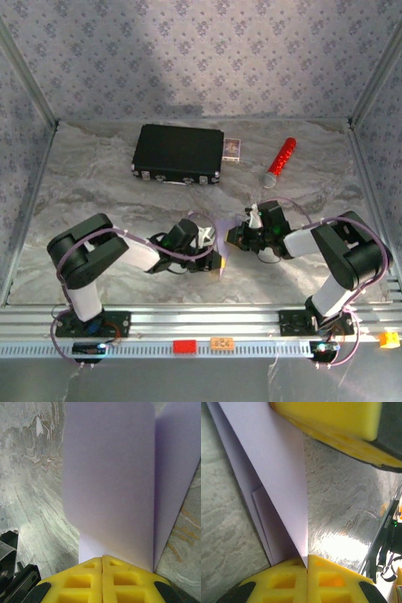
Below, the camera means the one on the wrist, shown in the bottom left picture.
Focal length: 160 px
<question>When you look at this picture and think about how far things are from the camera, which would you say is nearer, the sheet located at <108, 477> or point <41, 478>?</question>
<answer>the sheet located at <108, 477></answer>
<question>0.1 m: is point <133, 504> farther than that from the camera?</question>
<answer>no</answer>
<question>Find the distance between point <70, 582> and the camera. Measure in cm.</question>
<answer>7.1 cm</answer>
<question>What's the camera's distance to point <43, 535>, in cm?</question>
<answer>21.6 cm</answer>
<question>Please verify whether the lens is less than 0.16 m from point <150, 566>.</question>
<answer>yes</answer>
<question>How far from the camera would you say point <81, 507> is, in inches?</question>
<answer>4.1 in</answer>
